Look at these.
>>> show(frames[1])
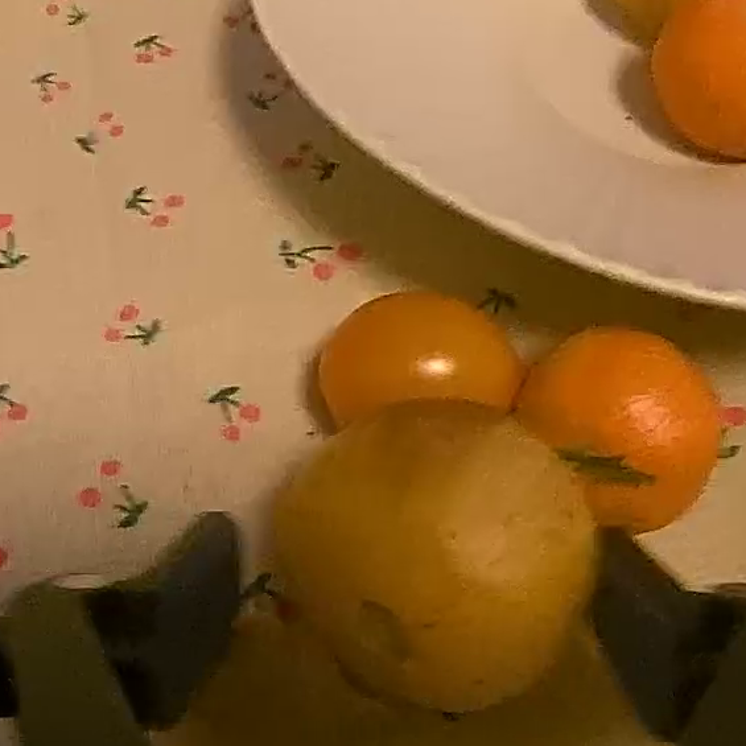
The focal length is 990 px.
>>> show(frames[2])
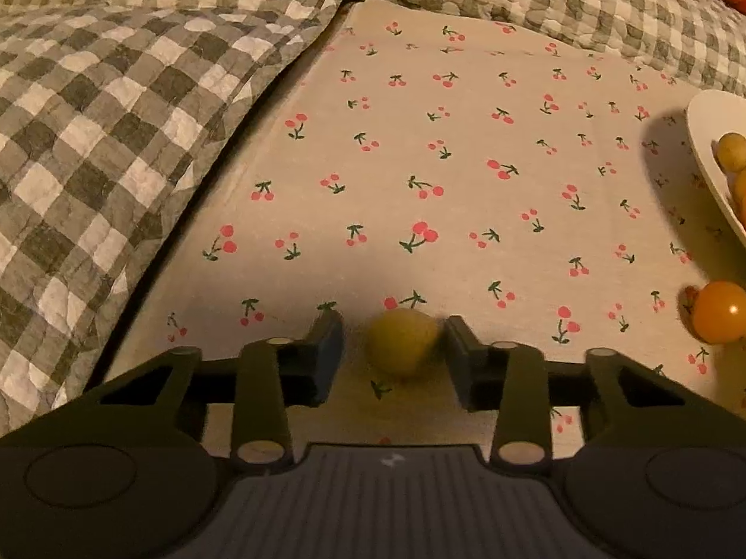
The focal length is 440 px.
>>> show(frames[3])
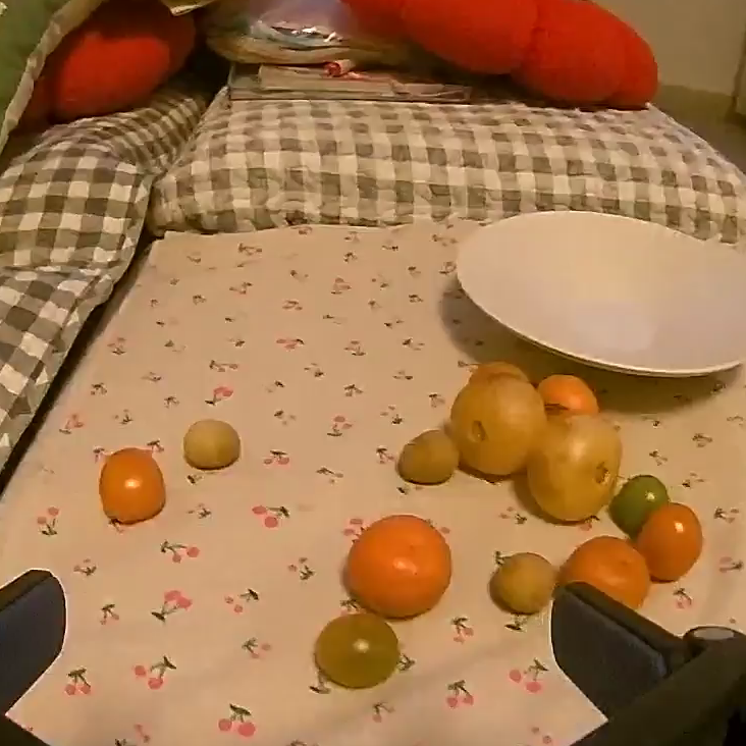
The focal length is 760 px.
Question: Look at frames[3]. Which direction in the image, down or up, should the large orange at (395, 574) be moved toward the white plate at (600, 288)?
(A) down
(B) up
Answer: (B) up

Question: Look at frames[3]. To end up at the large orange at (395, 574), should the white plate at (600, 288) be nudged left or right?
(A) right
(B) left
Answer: (B) left

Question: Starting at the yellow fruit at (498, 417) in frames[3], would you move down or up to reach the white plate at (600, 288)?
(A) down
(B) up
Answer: (B) up

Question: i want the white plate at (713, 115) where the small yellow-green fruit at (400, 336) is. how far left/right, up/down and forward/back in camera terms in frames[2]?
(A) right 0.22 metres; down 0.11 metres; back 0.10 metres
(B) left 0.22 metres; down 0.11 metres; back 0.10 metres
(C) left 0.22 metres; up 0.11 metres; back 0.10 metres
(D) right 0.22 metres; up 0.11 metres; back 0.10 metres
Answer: (B) left 0.22 metres; down 0.11 metres; back 0.10 metres

